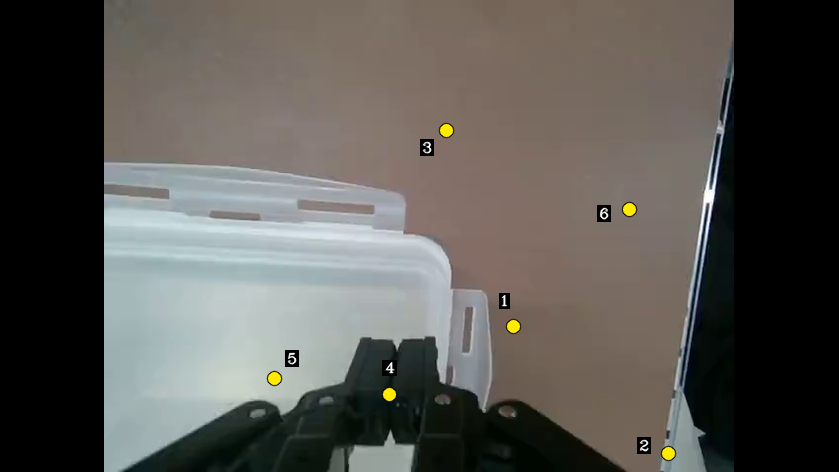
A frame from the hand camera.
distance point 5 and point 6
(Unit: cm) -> 33.0 cm.
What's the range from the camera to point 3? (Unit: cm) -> 31.2 cm.
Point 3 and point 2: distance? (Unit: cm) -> 36.3 cm.
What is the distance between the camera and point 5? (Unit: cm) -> 29.4 cm.
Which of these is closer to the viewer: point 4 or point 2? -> Point 4.
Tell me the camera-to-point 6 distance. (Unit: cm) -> 33.7 cm.
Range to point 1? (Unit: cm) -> 32.7 cm.
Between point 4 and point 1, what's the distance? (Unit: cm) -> 23.5 cm.
